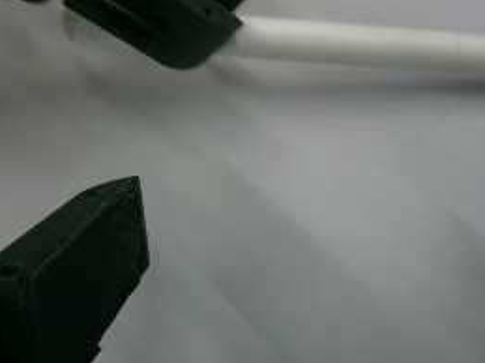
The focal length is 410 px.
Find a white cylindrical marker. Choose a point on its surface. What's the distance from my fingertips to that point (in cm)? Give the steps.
Where the fingertips would meet: pixel (334, 184), depth ~ 11.2 cm
White cylindrical marker: pixel (450, 53), depth ~ 12.4 cm
Forward = object depth - fingertip depth = 12.4 - 11.2 = 1.2 cm
Right of the fingertips ~ 3.6 cm
Down from the fingertips ~ -3.9 cm
Distance = sqrt(forward**2 + right**2 + down**2) = sqrt(1.2**2 + 3.6**2 + (-3.9)**2) = 5.4 cm
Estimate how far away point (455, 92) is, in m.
0.138
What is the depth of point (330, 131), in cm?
13.3
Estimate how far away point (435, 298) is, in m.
0.108
